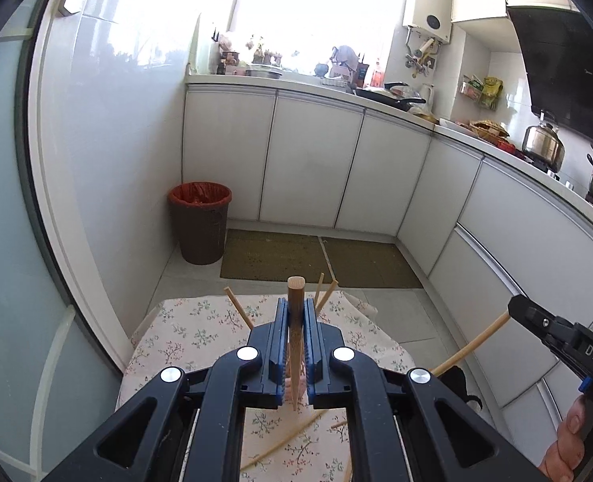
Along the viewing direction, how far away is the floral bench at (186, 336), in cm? I'd estimate 44.0cm.
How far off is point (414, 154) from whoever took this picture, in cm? Maybe 109.6cm.
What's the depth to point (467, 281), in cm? I'd estimate 80.1cm.
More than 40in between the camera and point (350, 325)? nope
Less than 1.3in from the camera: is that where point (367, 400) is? nope
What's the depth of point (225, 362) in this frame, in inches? About 2.9in.
